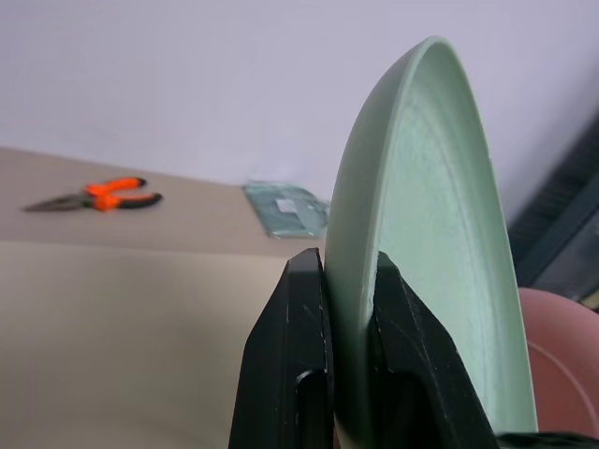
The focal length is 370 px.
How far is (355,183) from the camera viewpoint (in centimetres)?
7.8

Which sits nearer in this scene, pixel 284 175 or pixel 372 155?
pixel 372 155

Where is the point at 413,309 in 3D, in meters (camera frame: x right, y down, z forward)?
(0.021, 0.015, 0.067)

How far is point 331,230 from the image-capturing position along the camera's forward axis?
0.08 metres

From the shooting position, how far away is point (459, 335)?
0.651 ft

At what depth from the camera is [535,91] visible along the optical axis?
839 mm

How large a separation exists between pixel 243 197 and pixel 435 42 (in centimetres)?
52.8

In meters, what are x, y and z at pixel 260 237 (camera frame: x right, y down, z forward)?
(-0.058, 0.015, 0.555)

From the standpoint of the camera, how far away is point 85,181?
1.591 feet

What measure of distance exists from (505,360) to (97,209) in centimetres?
45.1

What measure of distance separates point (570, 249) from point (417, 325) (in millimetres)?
1168

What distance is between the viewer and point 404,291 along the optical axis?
71mm

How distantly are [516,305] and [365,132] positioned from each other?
188mm

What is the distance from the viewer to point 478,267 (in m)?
0.21

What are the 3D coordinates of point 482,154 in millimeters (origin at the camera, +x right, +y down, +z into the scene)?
(100, -39, 200)

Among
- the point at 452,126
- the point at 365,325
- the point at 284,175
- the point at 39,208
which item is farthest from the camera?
the point at 284,175

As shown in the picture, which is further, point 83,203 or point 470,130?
point 83,203

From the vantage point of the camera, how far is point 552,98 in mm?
872

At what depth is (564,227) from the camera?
1.00 meters

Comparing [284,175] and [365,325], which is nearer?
[365,325]

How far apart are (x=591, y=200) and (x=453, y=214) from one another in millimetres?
1039

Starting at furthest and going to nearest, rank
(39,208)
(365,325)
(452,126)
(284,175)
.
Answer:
1. (284,175)
2. (39,208)
3. (452,126)
4. (365,325)
